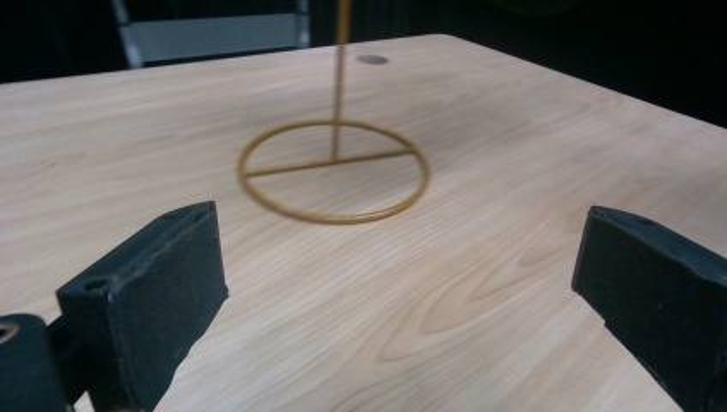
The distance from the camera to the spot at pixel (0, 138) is 31.8 cm.
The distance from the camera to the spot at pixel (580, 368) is 18.6 cm.
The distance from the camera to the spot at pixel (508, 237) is 26.1 cm.
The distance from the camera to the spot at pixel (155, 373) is 6.4 cm.
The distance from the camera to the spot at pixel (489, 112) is 44.1 cm.
